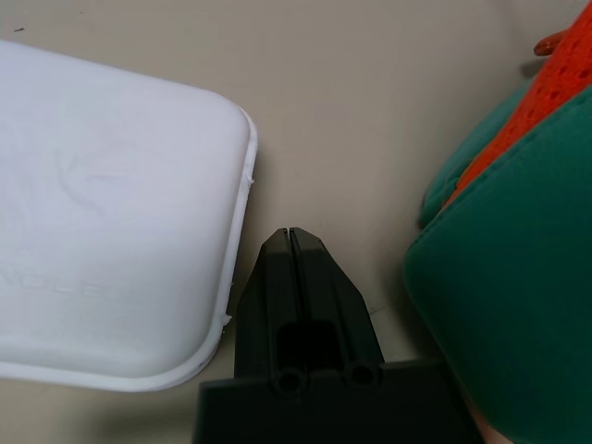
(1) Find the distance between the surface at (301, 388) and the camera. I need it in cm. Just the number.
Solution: 6.7
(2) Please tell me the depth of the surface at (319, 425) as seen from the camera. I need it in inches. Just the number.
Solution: 2.4
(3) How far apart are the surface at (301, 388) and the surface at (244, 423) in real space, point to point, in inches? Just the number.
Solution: 0.5
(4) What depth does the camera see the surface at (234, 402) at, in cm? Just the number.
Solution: 6.5
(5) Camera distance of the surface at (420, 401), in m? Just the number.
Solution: 0.065
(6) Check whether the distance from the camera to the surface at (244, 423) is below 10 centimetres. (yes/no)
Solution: Yes.
